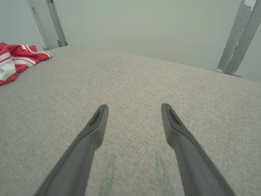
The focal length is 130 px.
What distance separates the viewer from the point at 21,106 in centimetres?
22.0

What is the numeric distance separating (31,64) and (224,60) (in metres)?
0.663

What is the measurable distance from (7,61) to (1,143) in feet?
0.713

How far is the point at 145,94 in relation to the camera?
22.3cm

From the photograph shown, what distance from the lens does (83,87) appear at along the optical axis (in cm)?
24.8

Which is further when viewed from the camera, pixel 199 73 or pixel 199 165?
pixel 199 73

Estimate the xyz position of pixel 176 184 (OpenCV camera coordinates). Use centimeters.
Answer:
(4.2, 8.0, 12.2)

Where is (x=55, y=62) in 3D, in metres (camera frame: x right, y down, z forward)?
(-0.201, -0.096, 0.355)

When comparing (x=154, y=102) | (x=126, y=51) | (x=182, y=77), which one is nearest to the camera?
(x=154, y=102)

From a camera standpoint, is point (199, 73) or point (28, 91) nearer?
point (28, 91)

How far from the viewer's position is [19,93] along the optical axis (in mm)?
251

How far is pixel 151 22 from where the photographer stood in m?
0.586

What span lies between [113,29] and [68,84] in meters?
0.553

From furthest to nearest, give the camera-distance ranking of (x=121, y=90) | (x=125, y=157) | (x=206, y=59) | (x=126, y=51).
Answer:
(x=126, y=51) > (x=206, y=59) > (x=121, y=90) > (x=125, y=157)

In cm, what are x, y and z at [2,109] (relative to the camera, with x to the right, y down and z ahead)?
(-22.1, 1.9, 22.0)

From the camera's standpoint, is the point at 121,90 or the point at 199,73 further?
the point at 199,73

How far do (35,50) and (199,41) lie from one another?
0.588 m

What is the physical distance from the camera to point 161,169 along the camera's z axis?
133 millimetres

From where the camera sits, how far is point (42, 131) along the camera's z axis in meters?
0.178

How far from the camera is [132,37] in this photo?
67.3 centimetres

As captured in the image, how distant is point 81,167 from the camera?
63 mm

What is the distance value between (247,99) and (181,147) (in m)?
0.208

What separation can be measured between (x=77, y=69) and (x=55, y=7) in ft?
2.624
